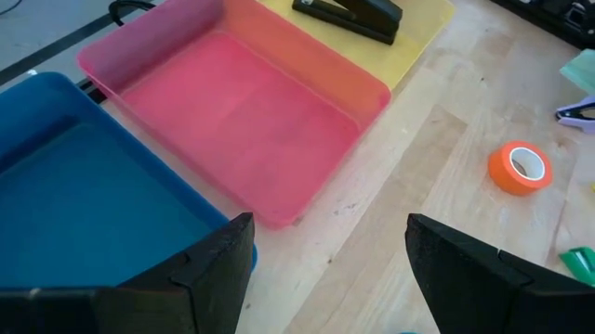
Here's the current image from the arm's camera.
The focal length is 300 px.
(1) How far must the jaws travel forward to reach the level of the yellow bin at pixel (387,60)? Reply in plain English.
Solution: Something like 35.4 cm.
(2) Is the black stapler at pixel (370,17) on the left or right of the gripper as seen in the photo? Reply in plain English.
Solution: Right, that's it.
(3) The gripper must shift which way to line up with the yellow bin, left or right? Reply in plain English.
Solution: Right, judging by the image.
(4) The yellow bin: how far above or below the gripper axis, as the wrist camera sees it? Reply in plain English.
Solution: Jog 5.7 cm up.
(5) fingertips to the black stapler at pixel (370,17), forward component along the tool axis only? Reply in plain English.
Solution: Around 36.3 cm forward.
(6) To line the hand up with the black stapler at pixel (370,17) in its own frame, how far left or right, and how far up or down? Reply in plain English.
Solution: Move the gripper 8.6 cm right and 11.4 cm up.
